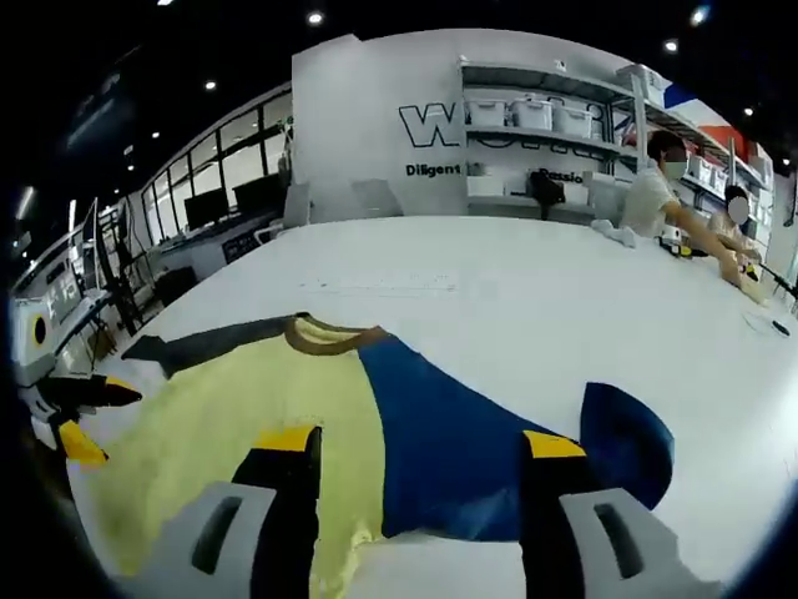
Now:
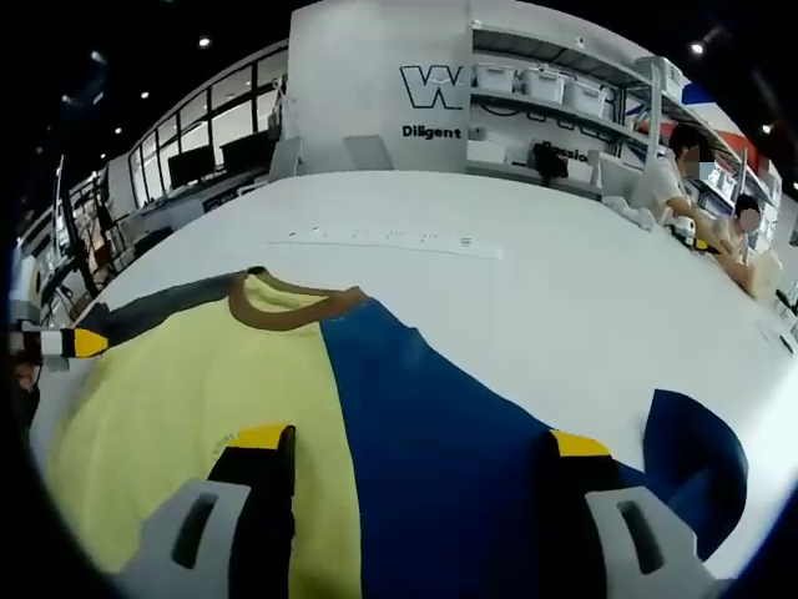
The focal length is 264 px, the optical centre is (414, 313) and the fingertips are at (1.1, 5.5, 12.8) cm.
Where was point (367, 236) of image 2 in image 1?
[386, 282]
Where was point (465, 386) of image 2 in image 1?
[462, 394]
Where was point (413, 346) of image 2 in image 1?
[421, 362]
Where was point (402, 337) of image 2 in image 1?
[413, 357]
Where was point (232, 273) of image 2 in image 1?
[281, 317]
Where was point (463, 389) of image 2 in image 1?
[460, 397]
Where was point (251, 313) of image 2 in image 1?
[305, 345]
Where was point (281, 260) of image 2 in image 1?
[318, 306]
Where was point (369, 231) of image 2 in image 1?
[387, 278]
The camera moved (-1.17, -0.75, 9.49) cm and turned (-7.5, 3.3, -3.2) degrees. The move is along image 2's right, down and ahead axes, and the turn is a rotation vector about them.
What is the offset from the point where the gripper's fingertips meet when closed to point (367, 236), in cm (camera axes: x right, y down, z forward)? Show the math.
In image 1: (386, 282)
Lens distortion: too large to triangulate
Depth by eye ≈ 30.6 cm
Right of the camera ≈ -5.7 cm
Down from the camera ≈ -9.3 cm
From the fingertips = (right, down, depth) - fingertips = (-5.7, -9.3, 30.6) - (1.1, 5.5, 12.8) = (-6.8, -14.8, 17.8) cm
Between the fingers? no
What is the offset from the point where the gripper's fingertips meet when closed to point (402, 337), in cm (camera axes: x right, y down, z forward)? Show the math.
In image 1: (413, 357)
Lens distortion: too large to triangulate
Depth by eye ≈ 16.9 cm
Right of the camera = (x - centre x) * depth / focal length = (402 - 414) * 16.9 / 264 = -0.8 cm
Down from the camera = (y - centre y) * depth / focal length = (337 - 313) * 16.9 / 264 = 1.5 cm
From the fingertips = (right, down, depth) - fingertips = (-0.8, 1.5, 16.9) - (1.1, 5.5, 12.8) = (-1.9, -4.0, 4.1) cm
Between the fingers? no
